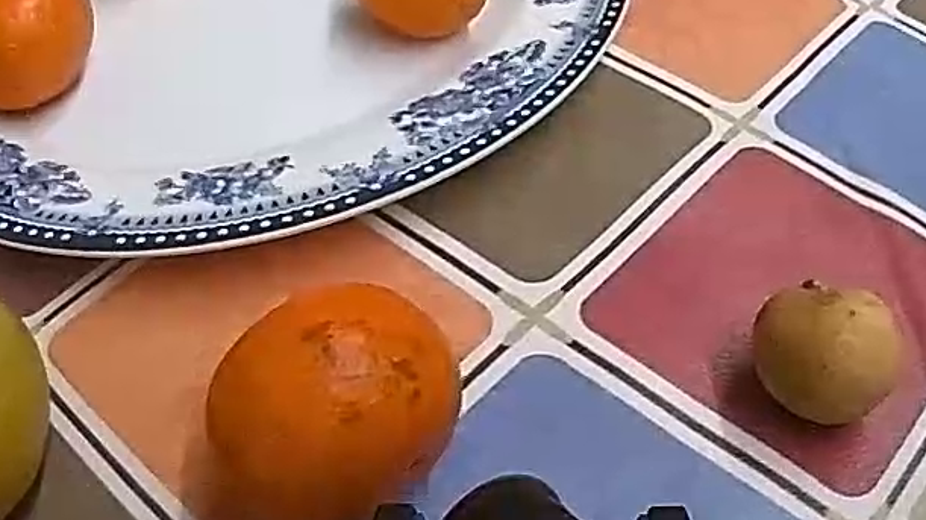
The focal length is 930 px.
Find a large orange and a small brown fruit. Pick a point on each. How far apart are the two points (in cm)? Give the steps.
Large orange: at (332, 407), depth ≈ 13.0 cm
Small brown fruit: at (825, 353), depth ≈ 15.5 cm
Difference across the image ≈ 7.9 cm
Depth difference = 15.5 − 13.0 = 2.5 cm
Total distance = √(difference across the image² + depth difference²) = √(7.9² + 2.5²) = 8.3 cm
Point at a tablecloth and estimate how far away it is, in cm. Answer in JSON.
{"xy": [920, 119], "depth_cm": 22.3}
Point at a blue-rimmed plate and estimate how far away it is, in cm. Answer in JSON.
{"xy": [238, 202], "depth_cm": 18.3}
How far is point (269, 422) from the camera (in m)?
0.129
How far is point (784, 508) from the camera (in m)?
0.158
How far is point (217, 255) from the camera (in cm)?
18.9
